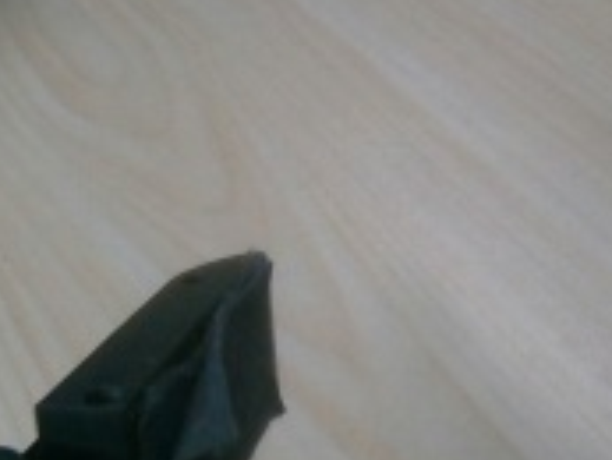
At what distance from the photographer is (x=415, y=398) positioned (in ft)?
0.451

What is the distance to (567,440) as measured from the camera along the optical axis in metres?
0.125

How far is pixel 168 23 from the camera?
0.214 metres

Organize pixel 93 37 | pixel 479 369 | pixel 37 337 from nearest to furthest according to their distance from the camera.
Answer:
pixel 479 369 → pixel 37 337 → pixel 93 37

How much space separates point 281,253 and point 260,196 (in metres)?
0.016

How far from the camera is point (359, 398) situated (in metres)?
0.141

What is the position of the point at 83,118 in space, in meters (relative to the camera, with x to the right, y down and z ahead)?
(-0.052, -0.027, 0.202)

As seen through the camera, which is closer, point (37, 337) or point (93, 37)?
point (37, 337)

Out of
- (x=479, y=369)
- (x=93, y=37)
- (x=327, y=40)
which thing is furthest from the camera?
(x=93, y=37)

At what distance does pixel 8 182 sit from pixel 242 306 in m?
0.126

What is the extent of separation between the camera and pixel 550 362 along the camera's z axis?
13.3 cm

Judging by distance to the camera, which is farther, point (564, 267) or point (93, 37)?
point (93, 37)

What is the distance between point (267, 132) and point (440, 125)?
0.132 ft

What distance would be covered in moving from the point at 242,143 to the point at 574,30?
0.270 ft

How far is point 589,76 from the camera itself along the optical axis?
0.166 m

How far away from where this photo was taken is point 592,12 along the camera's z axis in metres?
0.176

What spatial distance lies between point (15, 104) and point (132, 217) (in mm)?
54

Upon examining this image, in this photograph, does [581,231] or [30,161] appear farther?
[30,161]

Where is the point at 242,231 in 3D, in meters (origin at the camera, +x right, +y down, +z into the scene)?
(-0.013, 0.000, 0.169)

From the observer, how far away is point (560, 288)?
5.53 inches

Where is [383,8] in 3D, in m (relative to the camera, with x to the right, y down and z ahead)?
(0.020, -0.056, 0.196)

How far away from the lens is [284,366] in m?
0.149

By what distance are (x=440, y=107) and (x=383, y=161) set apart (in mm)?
19
